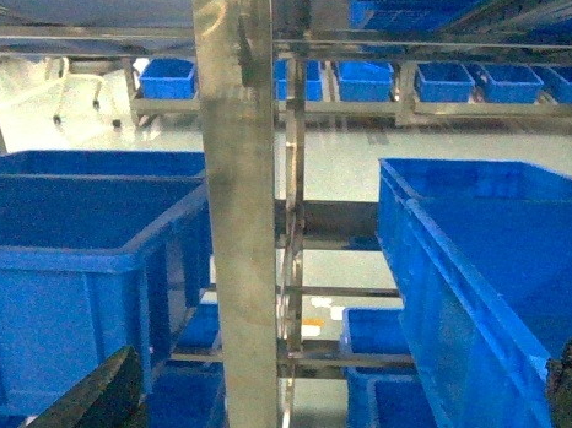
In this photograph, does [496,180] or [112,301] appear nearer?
[112,301]

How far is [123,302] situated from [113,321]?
21 mm

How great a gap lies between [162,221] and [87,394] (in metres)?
0.443

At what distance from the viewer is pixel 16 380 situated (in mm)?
460

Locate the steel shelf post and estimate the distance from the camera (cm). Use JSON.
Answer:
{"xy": [237, 255], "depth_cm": 29.7}

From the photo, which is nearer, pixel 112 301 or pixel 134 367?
pixel 134 367

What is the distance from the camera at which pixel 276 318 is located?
12.55 inches

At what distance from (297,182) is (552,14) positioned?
0.703 m

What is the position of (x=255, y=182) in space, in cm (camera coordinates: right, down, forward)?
(-1.6, -1.7, 27.7)

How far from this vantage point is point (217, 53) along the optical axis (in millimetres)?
249

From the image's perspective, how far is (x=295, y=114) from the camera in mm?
1003

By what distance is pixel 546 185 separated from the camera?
947 millimetres

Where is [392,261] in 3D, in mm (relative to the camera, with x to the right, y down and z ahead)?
(180, 82, 833)

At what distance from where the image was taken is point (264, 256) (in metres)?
0.296

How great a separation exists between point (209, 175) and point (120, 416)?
0.198m

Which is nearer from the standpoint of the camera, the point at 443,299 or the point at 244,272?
the point at 244,272

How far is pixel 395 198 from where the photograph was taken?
780mm

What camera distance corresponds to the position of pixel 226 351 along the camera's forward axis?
0.332m
